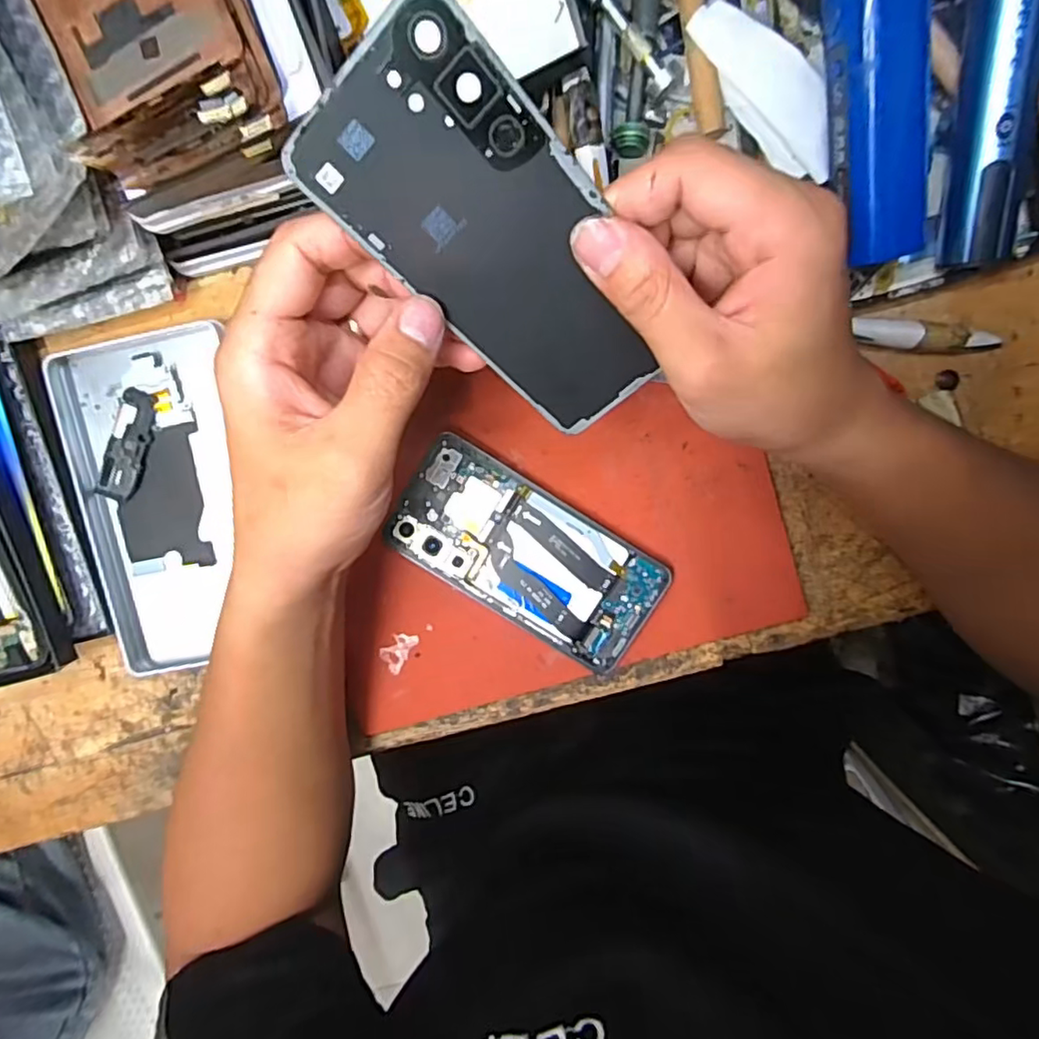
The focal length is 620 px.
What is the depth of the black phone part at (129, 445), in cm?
34.6
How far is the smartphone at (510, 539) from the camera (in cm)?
33.1
